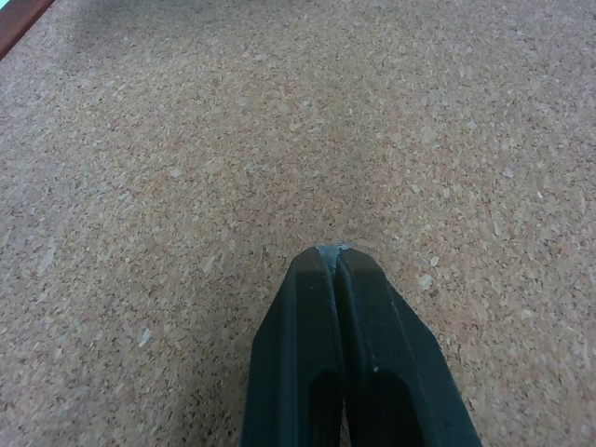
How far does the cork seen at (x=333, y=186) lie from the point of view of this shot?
0.119 m
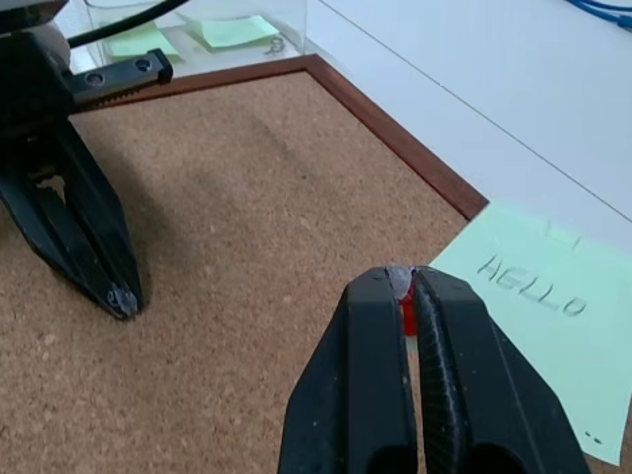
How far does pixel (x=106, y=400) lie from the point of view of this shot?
0.174 m
